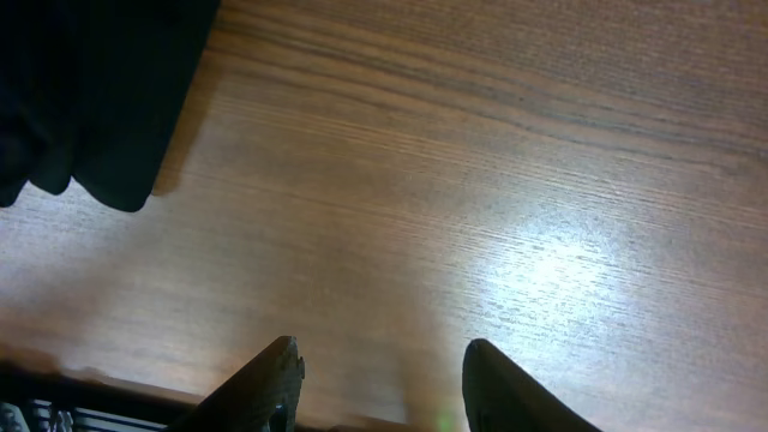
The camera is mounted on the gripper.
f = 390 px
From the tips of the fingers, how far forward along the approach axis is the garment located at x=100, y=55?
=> Around 15.6cm to go.
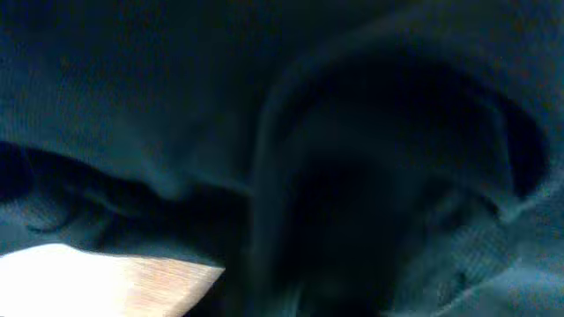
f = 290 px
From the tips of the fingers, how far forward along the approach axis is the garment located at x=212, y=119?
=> Around 4.1cm to go.
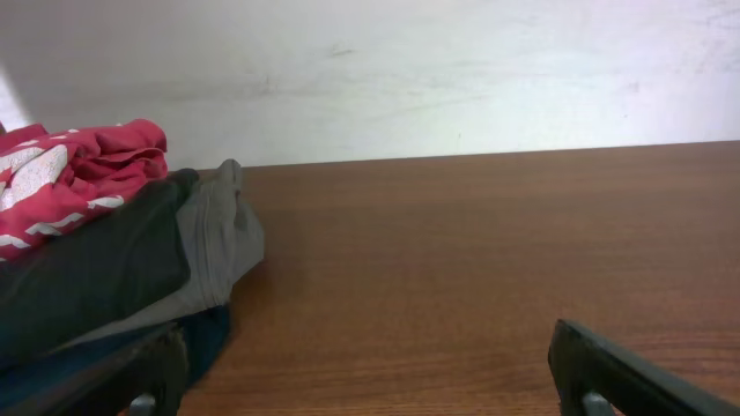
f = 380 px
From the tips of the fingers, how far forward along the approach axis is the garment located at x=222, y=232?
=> Around 20.7cm to go.
